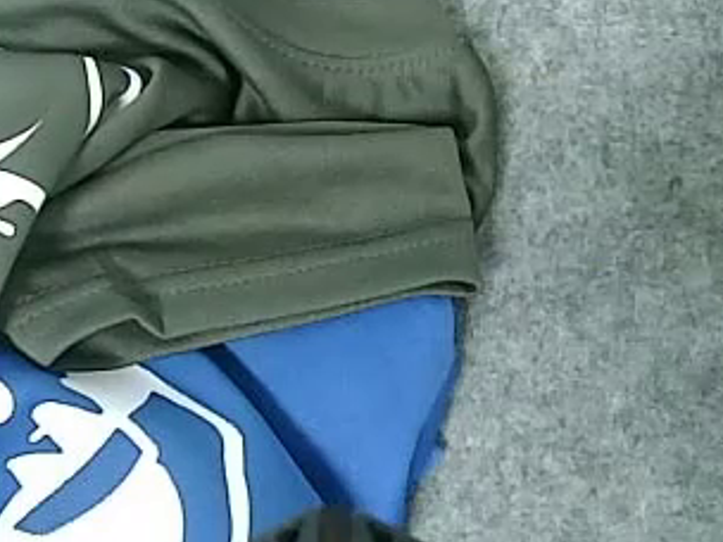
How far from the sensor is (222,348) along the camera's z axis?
26.2 centimetres

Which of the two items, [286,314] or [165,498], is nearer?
[165,498]

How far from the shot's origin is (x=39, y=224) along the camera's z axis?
26.2 cm

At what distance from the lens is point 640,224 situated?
0.280 metres

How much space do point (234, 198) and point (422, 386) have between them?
0.213 ft

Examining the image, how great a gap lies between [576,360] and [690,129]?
6.8 centimetres

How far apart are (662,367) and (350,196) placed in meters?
0.092

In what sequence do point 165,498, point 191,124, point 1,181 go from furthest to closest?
1. point 191,124
2. point 1,181
3. point 165,498

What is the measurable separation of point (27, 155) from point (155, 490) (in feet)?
0.281

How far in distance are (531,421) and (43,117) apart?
142 mm

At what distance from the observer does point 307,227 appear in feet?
0.867

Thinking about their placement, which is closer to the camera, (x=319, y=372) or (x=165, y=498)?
(x=165, y=498)

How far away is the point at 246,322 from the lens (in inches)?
10.10

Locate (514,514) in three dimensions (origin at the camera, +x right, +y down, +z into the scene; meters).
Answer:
(0.040, 0.063, 0.273)

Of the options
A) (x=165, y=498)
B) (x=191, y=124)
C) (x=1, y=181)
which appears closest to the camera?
(x=165, y=498)

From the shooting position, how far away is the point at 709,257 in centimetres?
27.6

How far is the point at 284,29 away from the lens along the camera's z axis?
0.284 metres

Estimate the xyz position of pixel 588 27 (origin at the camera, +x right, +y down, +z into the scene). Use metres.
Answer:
(0.061, -0.065, 0.291)

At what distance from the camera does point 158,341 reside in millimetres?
255

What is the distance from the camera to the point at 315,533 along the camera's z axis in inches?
4.91

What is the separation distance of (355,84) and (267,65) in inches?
0.90

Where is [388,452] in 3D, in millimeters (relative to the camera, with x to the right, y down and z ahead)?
(7, 44, 256)

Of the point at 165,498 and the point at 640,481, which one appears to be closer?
the point at 165,498
